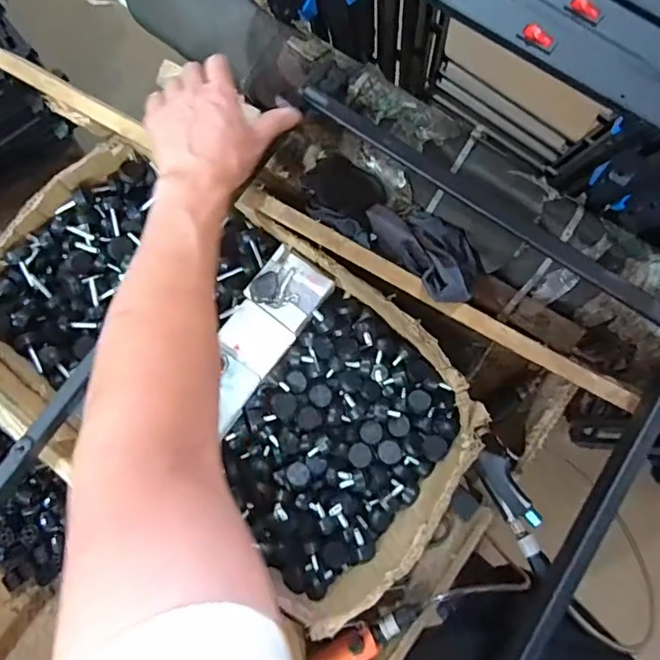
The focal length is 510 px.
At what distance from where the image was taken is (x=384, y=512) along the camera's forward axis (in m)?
0.65

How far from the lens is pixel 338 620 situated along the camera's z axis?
56.9cm

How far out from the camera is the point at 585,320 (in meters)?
0.59

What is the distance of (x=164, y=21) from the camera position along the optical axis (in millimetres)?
618

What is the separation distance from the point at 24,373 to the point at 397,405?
445mm

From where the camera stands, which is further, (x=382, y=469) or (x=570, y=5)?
(x=382, y=469)

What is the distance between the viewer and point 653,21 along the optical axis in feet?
1.31

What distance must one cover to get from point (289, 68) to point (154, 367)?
43.3 centimetres

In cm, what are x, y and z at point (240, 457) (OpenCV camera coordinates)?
(-11.0, 15.3, 64.5)

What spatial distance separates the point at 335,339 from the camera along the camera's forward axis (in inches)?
25.33

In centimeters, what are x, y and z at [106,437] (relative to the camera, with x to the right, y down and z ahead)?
(-12.7, 5.9, 29.6)

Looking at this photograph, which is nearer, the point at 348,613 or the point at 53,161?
the point at 348,613

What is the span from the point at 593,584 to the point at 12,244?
1.02 metres

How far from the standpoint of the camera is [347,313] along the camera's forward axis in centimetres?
64.2

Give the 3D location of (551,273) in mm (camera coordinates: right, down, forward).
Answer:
(242, -64, 564)

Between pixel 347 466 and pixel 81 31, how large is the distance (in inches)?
60.31

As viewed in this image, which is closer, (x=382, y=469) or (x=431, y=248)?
(x=431, y=248)

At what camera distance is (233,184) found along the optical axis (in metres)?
0.45

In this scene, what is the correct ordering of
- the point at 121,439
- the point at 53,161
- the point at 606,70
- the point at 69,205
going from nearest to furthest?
the point at 121,439 → the point at 606,70 → the point at 69,205 → the point at 53,161

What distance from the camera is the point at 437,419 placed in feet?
2.08

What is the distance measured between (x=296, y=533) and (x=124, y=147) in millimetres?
520

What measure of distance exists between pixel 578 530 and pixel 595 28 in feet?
1.45

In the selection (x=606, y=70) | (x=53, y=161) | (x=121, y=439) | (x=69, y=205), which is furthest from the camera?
(x=53, y=161)
